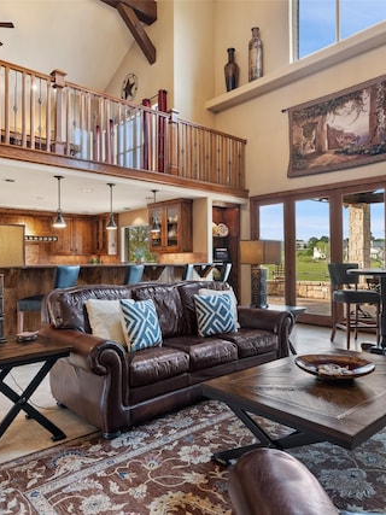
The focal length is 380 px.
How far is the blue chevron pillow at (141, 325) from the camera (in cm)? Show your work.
Endpoints: (130, 298), (139, 350)
Actual size: about 39.1 cm
Apparent size = sqrt((139 - 130)^2 + (350 - 298)^2) = 53 px
Distance = focal length * actual size / apparent size = 380 * 39.1 / 53 = 280.3 cm
